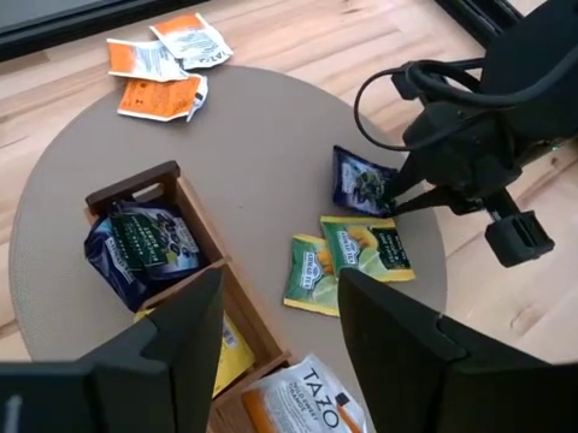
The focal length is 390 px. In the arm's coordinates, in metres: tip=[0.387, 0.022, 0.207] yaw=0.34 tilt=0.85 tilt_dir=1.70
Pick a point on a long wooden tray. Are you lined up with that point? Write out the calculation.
Long wooden tray: at (175, 181)
Spot straight below the gripper: (200, 371)
Gap right in the picture ~ -0.032 m
Gap up in the picture ~ 0.129 m
Picture right, in the arm's axes = (cos(yaw), sin(yaw)) = (cos(0.34), sin(0.34)) = (0.943, 0.333)
Picture up, in the arm's axes = (-sin(yaw), cos(yaw)) = (-0.333, 0.943)
Move = gap right * picture right + gap up * picture up = -0.032 * (0.943, 0.333) + 0.129 * (-0.333, 0.943) = (-0.073, 0.111) m
New position = tip + move = (0.387, 0.022) + (-0.073, 0.111) = (0.314, 0.133) m
Length of the move = sqrt((-0.073)**2 + 0.111**2) = 0.133 m
Lined up (within 0.02 m)? 0.133 >= 0.02, so no
